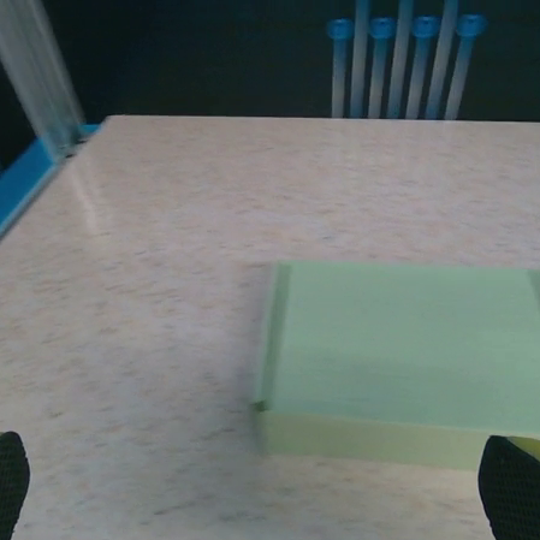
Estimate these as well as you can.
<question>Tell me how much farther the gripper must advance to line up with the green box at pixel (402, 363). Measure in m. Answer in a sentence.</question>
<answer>The forward distance from the fingertips along the tool axis to the green box is 0.12 metres.</answer>
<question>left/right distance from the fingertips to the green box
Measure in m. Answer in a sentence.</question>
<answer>Centering the tool tip on the green box calls for a sideways translation of 0.07 metres to the right.</answer>
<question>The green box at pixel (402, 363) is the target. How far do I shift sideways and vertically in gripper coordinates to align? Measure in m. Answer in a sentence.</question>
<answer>The alignment correction needed for the green box at pixel (402, 363) in the gripper's frame is 0.07 metres to the right and 0.06 metres down.</answer>
